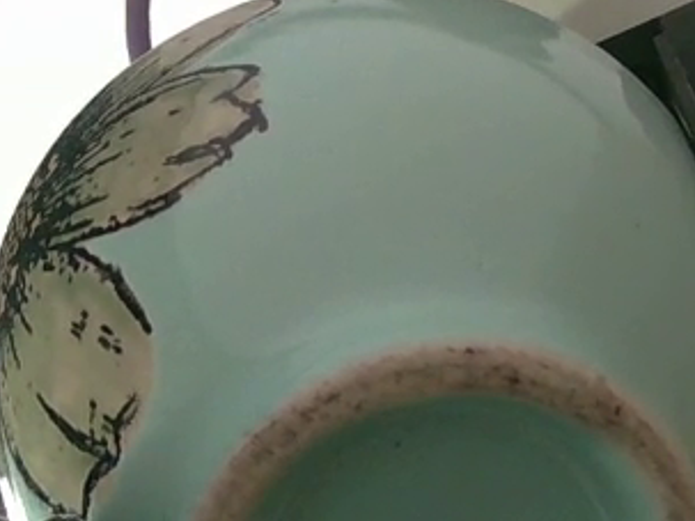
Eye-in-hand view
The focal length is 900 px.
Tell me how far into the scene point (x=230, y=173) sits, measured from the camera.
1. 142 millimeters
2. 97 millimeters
2
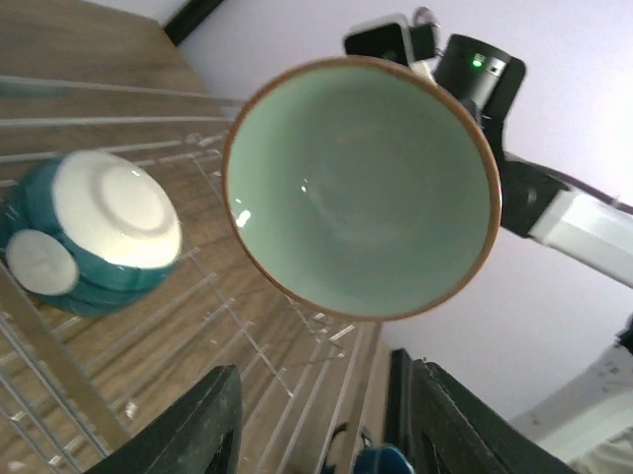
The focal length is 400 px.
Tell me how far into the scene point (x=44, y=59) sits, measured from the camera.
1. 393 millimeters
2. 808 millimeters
1
